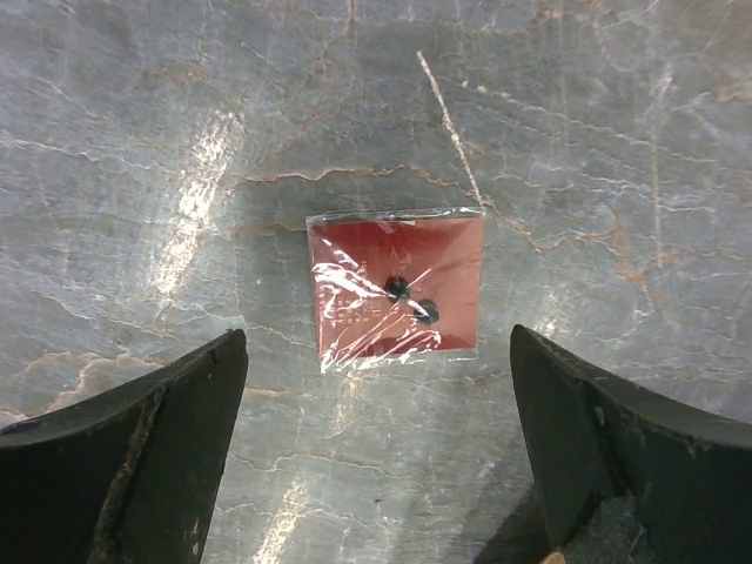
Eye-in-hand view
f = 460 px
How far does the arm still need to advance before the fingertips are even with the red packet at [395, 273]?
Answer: 4.5 cm
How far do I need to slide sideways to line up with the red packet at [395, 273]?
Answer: right 0.8 cm
